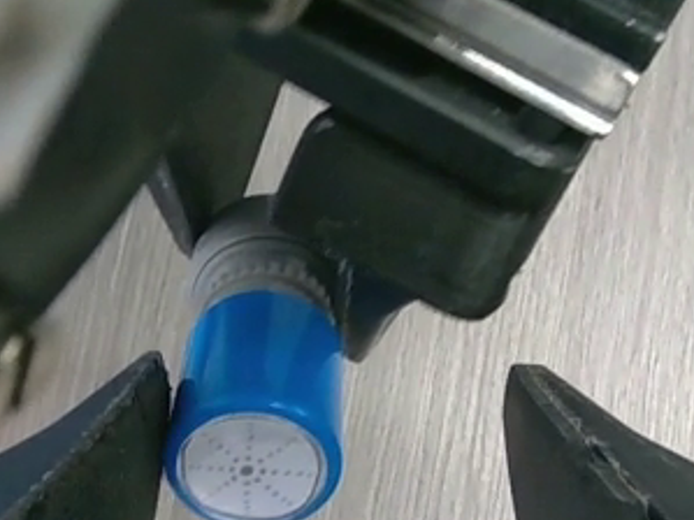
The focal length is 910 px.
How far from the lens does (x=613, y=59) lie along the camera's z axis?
0.079 meters

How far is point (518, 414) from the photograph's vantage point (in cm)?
13.6

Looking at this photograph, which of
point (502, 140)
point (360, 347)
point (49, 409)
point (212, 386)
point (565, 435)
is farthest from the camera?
point (49, 409)

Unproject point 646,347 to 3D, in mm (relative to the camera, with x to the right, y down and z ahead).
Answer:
(120, 35, 361)

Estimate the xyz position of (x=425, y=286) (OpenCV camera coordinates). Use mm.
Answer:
(7, 3, 85)

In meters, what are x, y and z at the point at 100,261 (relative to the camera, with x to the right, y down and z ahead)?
(-0.100, 0.001, 0.374)

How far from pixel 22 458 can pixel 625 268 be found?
0.306m

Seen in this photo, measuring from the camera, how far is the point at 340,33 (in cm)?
8.0

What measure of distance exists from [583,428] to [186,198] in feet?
0.300

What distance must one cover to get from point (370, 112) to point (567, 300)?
0.301 m

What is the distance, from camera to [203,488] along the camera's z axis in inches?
5.53

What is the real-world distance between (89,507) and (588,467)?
0.184ft

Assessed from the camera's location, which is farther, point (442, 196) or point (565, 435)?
point (565, 435)

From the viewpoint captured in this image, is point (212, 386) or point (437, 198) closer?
point (437, 198)

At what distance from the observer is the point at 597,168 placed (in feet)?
1.236

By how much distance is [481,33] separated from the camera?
0.079 meters

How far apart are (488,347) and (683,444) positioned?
85 millimetres

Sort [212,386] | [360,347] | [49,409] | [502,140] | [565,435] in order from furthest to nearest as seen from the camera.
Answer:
[49,409] → [360,347] → [212,386] → [565,435] → [502,140]

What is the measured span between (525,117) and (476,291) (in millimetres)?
17

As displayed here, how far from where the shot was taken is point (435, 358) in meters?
0.362

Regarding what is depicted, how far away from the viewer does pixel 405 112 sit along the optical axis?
0.255 feet

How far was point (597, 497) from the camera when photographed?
0.095 m
